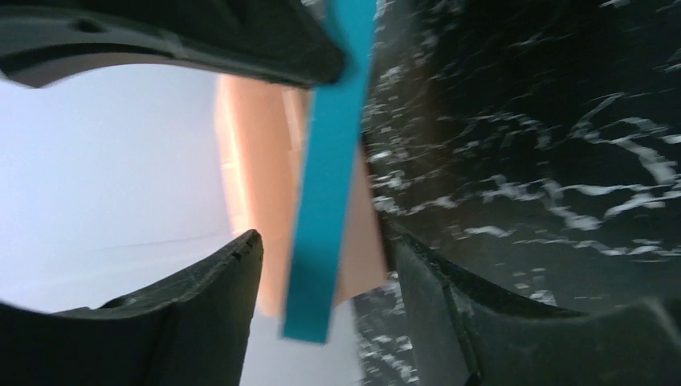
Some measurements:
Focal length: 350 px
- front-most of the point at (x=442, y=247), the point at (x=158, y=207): The point at (x=442, y=247)
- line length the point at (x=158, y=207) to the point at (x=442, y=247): 527 millimetres
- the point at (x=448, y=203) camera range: 415 millimetres
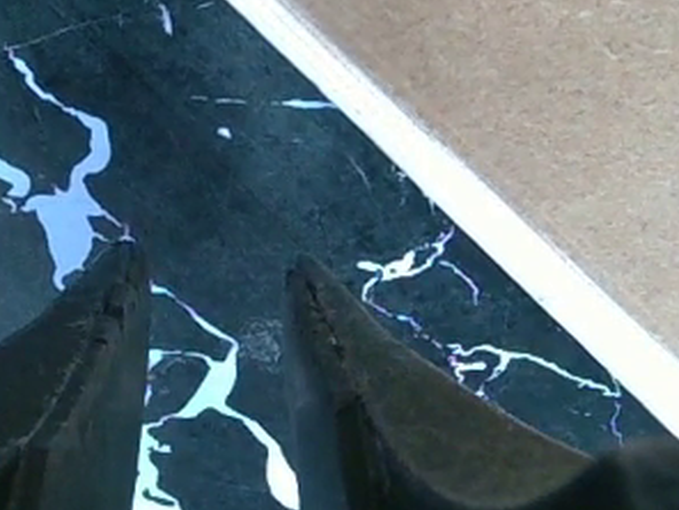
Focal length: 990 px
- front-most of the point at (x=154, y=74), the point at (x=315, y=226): The point at (x=154, y=74)
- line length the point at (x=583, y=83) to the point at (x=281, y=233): 56 millimetres
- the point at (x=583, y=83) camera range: 150 millimetres
